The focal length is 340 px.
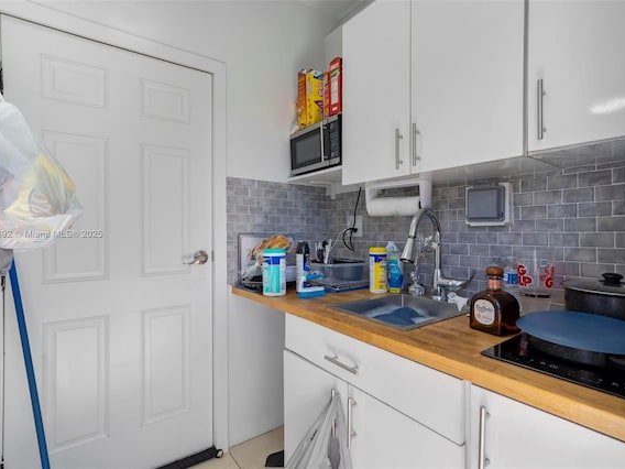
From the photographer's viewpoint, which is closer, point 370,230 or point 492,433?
point 492,433

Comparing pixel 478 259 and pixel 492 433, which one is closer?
pixel 492 433

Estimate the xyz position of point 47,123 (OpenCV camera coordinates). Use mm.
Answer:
(-1057, -442, 1347)

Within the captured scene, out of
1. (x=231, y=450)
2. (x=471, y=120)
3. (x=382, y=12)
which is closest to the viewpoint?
(x=471, y=120)

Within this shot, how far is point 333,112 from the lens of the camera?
1631mm

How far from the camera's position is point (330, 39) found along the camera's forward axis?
2.06 metres

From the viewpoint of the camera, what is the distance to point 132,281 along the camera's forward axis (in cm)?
153

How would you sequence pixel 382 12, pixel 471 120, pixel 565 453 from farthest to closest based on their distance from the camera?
pixel 382 12 → pixel 471 120 → pixel 565 453

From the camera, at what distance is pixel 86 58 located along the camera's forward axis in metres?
1.43

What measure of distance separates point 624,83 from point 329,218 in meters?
1.54

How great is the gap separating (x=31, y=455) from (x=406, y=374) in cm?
151

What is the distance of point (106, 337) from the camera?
4.85 ft

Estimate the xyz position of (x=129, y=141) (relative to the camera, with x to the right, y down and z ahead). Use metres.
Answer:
(-0.82, -0.42, 1.51)

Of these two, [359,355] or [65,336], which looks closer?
[359,355]

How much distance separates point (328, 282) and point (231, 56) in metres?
1.28

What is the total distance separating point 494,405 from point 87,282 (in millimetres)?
1531

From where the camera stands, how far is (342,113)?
156cm

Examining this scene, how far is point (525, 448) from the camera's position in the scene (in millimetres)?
684

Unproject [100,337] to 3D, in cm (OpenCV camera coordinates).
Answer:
(-92, 45, 146)

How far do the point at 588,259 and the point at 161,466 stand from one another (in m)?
1.99

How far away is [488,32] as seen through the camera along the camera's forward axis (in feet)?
3.31

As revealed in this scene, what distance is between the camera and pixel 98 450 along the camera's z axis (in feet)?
4.81

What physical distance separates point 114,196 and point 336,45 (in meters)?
1.50
